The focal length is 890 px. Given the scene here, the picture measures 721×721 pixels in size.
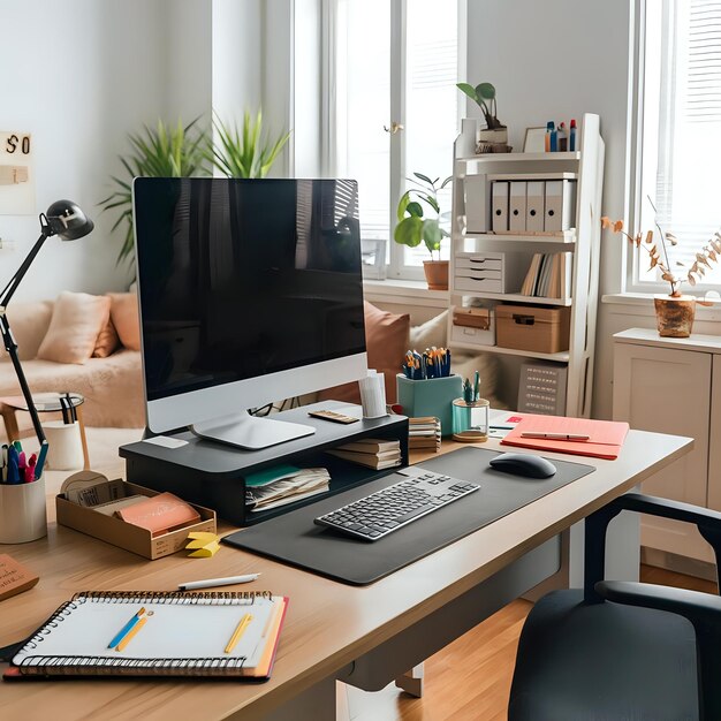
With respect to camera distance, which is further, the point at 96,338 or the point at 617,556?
the point at 96,338

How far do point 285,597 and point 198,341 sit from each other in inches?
21.0

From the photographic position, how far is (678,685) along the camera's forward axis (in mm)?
1438

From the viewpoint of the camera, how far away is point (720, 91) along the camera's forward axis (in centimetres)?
338

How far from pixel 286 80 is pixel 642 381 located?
2.74 meters

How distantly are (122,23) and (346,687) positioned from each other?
4.06 metres

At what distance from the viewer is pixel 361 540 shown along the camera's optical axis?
1.43 m

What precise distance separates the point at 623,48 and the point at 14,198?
309 centimetres

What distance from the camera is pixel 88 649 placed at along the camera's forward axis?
1.06m

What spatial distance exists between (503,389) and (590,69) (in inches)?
54.2

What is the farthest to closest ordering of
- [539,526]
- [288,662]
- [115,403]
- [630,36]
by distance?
[115,403] → [630,36] → [539,526] → [288,662]

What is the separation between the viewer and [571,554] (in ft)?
6.49

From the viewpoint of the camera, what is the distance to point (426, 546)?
1.40 metres

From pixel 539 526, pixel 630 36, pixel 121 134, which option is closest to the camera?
pixel 539 526

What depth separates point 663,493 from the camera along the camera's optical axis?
318 cm

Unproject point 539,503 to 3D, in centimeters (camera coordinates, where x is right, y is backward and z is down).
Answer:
(33, -162, 26)

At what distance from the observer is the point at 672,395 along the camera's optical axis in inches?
123

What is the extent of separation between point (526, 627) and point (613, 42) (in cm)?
263

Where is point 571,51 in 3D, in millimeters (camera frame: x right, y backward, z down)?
(862, -3613, -1262)

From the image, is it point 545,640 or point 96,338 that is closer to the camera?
point 545,640

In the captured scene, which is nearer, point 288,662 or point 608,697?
point 288,662

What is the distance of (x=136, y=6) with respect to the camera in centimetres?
510

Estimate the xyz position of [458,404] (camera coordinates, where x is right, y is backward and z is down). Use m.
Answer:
(0.23, -2.05, 0.10)
